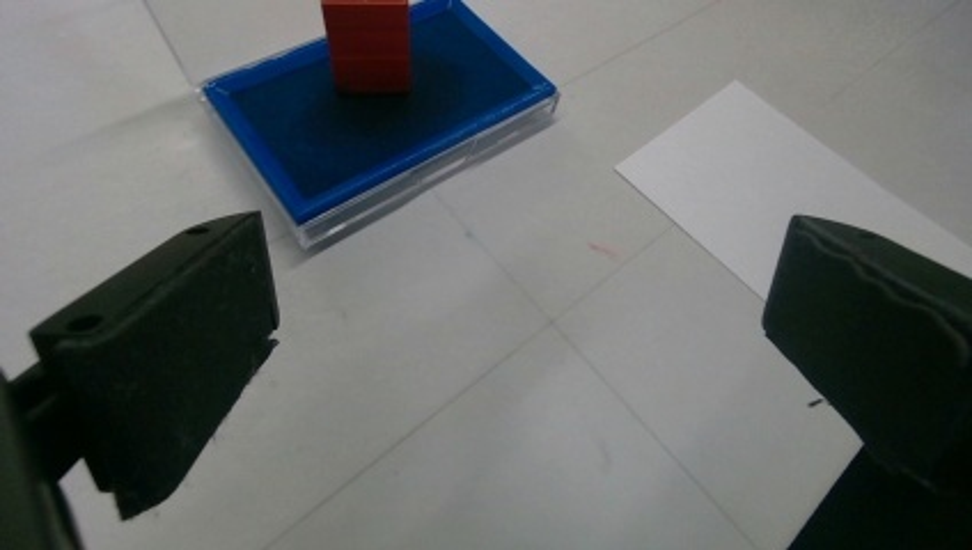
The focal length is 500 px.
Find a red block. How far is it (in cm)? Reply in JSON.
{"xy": [365, 24], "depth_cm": 18.8}
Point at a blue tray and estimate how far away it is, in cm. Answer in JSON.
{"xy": [333, 143], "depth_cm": 20.4}
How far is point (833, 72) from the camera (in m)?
0.29
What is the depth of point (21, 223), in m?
0.19
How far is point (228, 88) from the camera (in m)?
0.21
